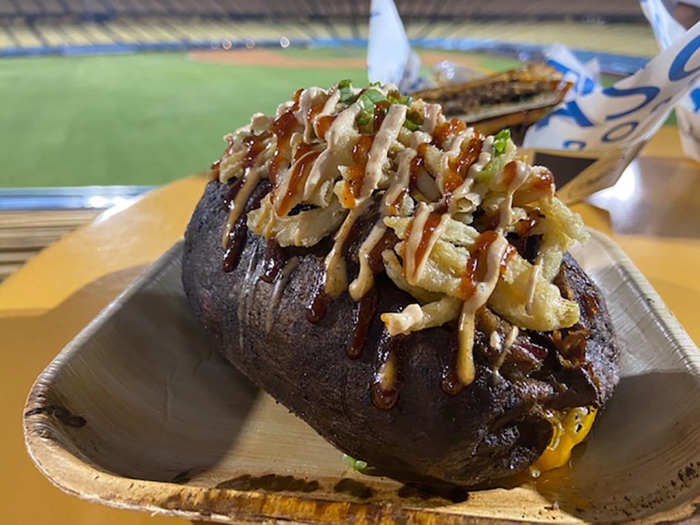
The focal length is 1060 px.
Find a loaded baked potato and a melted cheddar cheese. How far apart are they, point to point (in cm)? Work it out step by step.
Loaded baked potato: pixel (400, 288), depth ≈ 27.0 cm
Melted cheddar cheese: pixel (564, 437), depth ≈ 28.2 cm
Difference in the image plane ≈ 6.0 cm
Depth difference = 28.2 - 27.0 = 1.2 cm
Distance = sqrt(difference in the image plane^2 + depth difference^2) = sqrt(6.0^2 + 1.2^2) = 6.1 cm
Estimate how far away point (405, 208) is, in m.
0.274
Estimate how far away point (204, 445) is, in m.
0.306
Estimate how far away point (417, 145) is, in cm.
28.7
